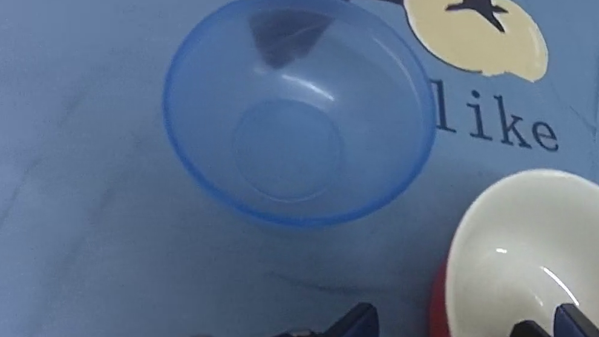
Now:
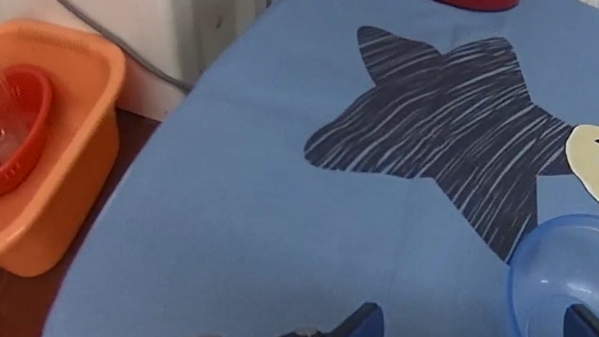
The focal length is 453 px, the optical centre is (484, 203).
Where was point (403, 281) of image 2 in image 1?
[148, 42]
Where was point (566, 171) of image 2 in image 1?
[394, 1]
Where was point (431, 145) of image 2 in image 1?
out of view
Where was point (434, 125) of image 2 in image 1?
out of view
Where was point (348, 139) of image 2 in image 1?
out of view
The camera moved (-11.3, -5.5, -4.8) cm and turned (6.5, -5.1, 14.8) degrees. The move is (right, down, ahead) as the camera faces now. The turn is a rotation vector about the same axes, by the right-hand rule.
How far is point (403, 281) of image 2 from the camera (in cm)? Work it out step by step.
Same point in image 1: (148, 42)
Lens distortion: too large to triangulate
Estimated depth ~ 22.5 cm
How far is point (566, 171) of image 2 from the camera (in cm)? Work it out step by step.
Same point in image 1: (394, 1)
Lens distortion: too large to triangulate
Estimated depth ~ 31.1 cm
